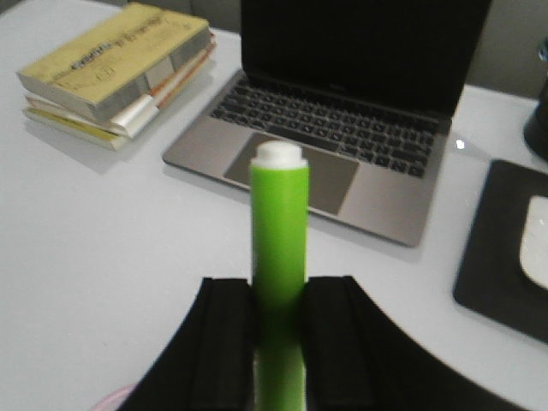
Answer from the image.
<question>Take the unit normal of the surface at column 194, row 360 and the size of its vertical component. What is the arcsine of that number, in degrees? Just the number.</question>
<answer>50</answer>
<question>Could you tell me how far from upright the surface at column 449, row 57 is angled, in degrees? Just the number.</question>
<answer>8</answer>
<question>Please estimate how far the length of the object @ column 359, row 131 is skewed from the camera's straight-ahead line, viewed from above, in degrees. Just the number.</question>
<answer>65</answer>
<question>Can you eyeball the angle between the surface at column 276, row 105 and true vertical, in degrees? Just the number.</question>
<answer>89</answer>
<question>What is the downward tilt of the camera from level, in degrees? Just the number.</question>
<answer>50</answer>
